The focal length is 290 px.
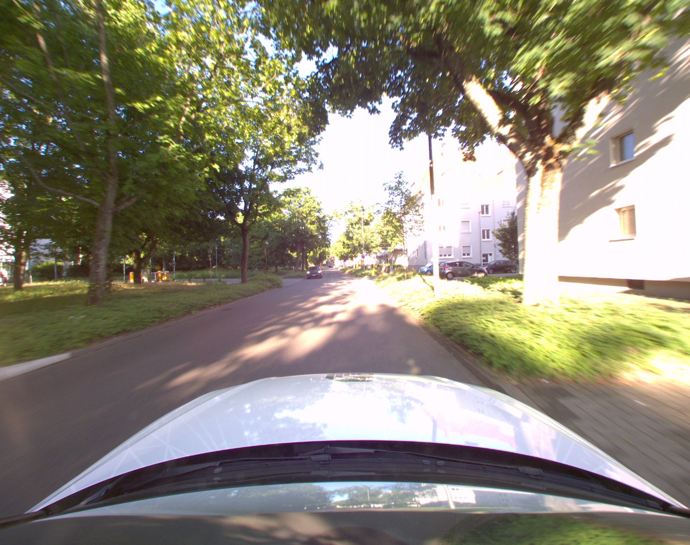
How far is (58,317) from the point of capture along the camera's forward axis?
685 cm

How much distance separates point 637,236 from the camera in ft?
33.3

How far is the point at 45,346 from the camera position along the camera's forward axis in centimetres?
549

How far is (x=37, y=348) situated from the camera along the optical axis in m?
5.45

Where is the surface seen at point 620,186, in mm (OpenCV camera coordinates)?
(10097, -3113, 10622)

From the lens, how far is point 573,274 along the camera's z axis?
13.1m

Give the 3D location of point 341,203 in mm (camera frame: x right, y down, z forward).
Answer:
(-707, -12232, 52210)

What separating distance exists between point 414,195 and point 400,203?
46.6 inches

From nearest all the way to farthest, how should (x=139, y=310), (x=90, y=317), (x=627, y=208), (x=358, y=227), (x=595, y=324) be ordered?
(x=595, y=324)
(x=90, y=317)
(x=139, y=310)
(x=627, y=208)
(x=358, y=227)

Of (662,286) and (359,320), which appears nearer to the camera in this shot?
(359,320)

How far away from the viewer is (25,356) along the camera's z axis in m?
5.14

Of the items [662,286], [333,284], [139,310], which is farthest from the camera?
[333,284]

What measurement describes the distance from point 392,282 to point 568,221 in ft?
28.9

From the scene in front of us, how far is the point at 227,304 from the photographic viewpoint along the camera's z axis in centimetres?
1268

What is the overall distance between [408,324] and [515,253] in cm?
1632

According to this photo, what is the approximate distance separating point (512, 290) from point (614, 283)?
8341 millimetres

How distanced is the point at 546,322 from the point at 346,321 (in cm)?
482

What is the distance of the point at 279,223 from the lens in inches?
1581

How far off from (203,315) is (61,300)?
24.7 feet

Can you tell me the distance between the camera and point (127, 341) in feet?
22.4

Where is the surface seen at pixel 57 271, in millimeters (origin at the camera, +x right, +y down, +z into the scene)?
(-40792, -125, 41791)

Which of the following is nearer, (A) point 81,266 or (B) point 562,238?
(B) point 562,238

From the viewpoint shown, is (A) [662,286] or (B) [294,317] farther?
(A) [662,286]
